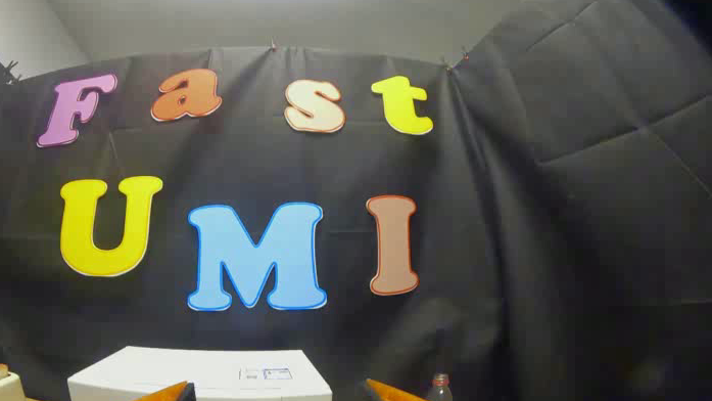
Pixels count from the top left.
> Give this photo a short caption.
Colourful letters on a black backdrop
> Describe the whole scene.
A black cloth hangs across the wall, with big colourful cut-out letters on it spelling "Fast UMI". Below it are a white box and the top of a clear bottle with a reddish cap. Two orange gripper tips poke in at the bottom edge.
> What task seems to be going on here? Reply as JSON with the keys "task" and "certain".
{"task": "unclear; the gripper is facing a white box and a bottle but isn't visibly holding anything", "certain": false}
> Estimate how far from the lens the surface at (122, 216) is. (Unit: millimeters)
711 mm
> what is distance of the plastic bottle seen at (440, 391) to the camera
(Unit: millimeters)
475 mm
